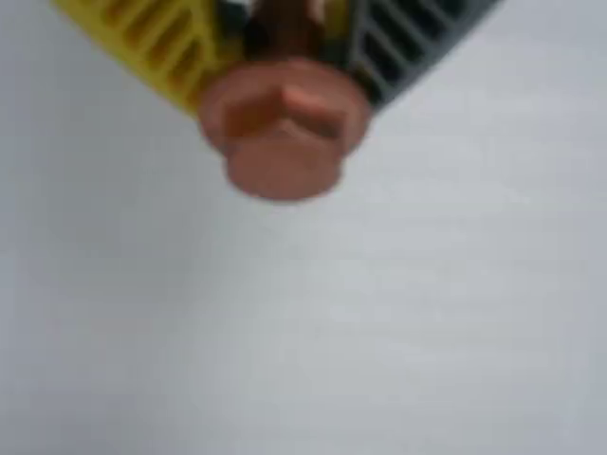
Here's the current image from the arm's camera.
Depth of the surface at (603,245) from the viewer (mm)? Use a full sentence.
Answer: The surface at (603,245) lies at roughly 244mm from the camera.
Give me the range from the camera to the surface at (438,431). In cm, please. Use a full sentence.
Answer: The camera is separated from the surface at (438,431) by 22.0cm.
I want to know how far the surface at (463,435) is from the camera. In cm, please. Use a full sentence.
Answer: The surface at (463,435) appears at a camera distance of 21.7cm.
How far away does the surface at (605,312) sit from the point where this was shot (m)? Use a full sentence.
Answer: The distance between the lens and the surface at (605,312) is 0.228m.
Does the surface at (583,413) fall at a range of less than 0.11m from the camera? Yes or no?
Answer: No
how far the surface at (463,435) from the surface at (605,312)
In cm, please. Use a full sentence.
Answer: Taking depth into account, the surface at (463,435) and the surface at (605,312) are 10.1cm apart.
